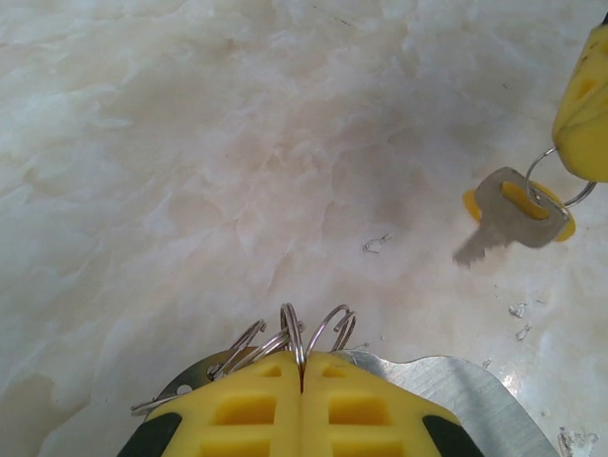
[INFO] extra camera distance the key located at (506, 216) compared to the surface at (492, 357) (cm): 4
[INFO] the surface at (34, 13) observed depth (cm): 23
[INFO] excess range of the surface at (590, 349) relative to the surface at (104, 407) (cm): 3
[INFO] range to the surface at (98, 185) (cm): 19
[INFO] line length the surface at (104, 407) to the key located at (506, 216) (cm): 21
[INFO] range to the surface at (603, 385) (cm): 17
